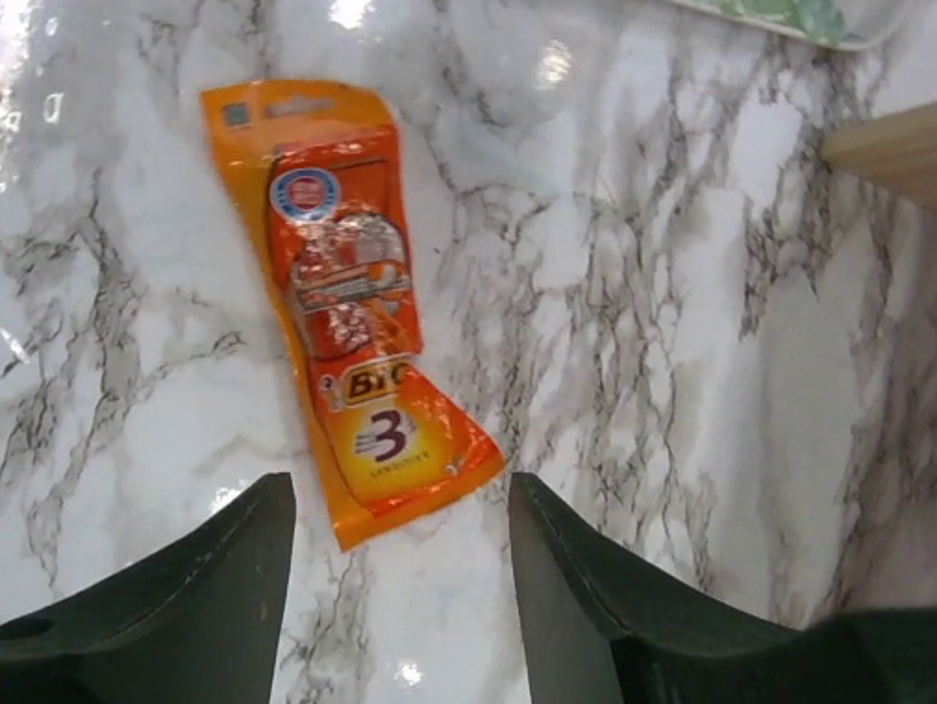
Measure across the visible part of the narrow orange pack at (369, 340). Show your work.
Physical span ≈ 18.0 cm
Edge pixels: (284, 79), (425, 511)
Span in pixels = √((425 − 284)² + (511 − 79)²) = 454 px
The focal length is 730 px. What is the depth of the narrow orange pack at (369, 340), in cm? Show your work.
Depth = focal length × physical span ÷ span in pixels = 730 × 18.0 ÷ 454 = 28.9 cm
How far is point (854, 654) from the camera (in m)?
0.034
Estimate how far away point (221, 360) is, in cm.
29.5
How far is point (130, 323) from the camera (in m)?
0.282
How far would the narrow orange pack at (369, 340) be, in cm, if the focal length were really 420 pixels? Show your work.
Depth = focal length × physical span ÷ span in pixels = 420 × 18.0 ÷ 454 = 16.7 cm
